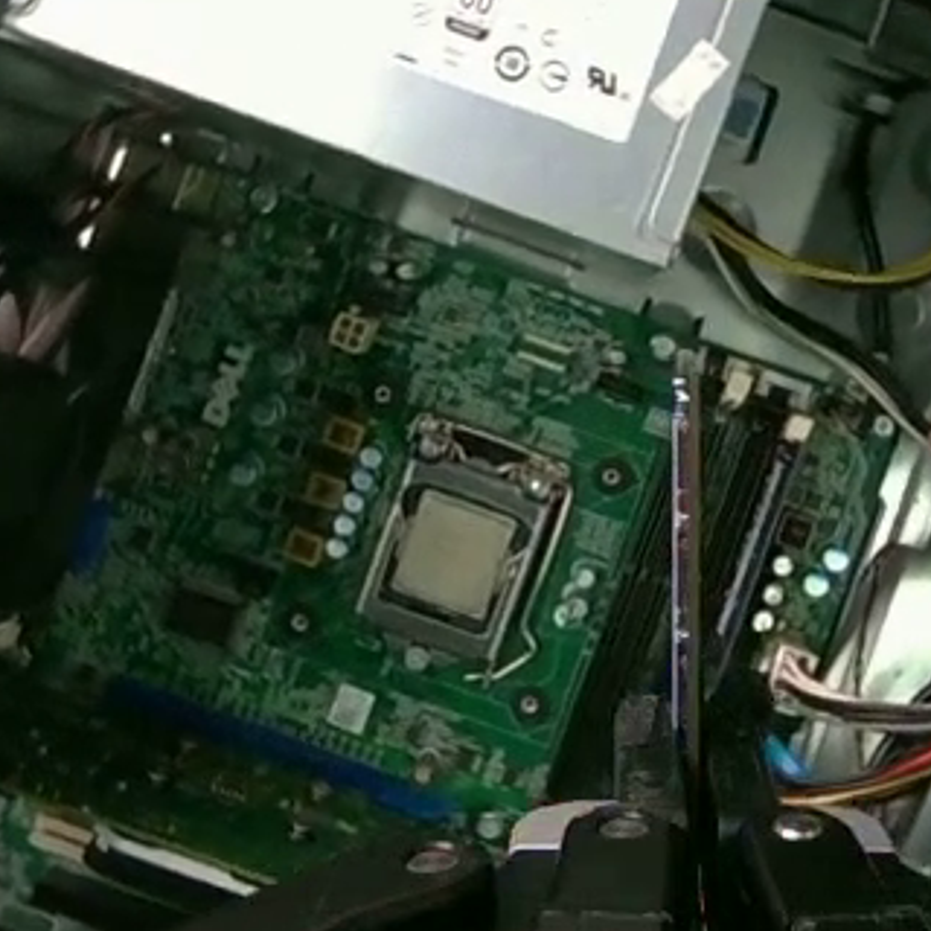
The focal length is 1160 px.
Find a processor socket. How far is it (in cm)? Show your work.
Pixel: (475, 522)
Edge pixels: (431, 646), (500, 441)
Span in pixels = √((500 - 431)² + (646 - 441)²) = 216 px
Actual span ≈ 6.5 cm
Depth = focal length × actual span / span in pixels = 1160 × 6.5 / 216 = 34.9 cm
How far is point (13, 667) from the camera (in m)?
0.34
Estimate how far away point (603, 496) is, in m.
0.36
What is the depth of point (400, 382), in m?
0.36
